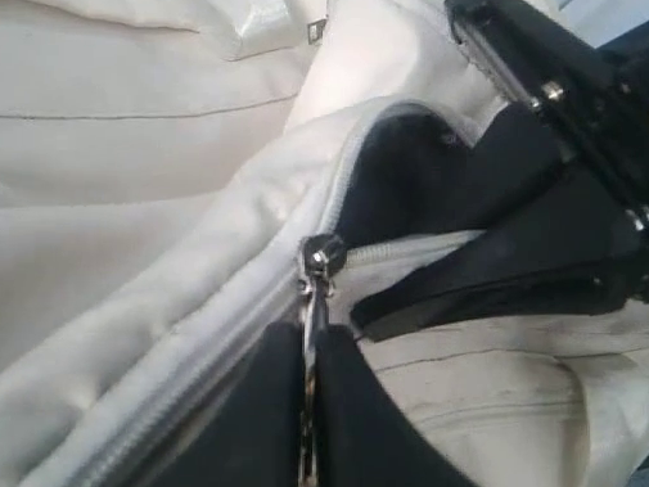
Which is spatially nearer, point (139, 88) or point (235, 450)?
point (235, 450)

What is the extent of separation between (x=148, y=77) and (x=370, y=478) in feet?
0.903

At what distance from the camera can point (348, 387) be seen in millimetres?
93

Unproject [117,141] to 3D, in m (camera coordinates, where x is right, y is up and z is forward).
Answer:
(-0.091, 0.044, 0.272)

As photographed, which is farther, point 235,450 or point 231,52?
point 231,52

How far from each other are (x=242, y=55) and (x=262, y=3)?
35 mm

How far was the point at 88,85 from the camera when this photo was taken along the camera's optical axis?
279 millimetres

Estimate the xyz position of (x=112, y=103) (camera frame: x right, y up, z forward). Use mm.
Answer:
(-97, 64, 282)

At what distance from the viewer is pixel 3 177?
0.230 m

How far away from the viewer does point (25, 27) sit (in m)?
0.276

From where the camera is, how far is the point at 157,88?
30.7 cm

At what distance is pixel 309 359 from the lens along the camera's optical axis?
10.3cm

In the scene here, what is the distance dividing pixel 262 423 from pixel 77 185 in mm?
194

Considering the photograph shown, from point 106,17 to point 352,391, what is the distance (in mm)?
285

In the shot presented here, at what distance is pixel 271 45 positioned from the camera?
375 mm

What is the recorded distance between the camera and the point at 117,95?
287mm

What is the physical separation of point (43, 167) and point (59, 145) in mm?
15

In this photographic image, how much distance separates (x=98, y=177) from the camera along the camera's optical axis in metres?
0.256

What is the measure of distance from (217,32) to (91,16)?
0.073m

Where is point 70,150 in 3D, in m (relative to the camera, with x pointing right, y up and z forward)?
(-0.104, 0.038, 0.254)
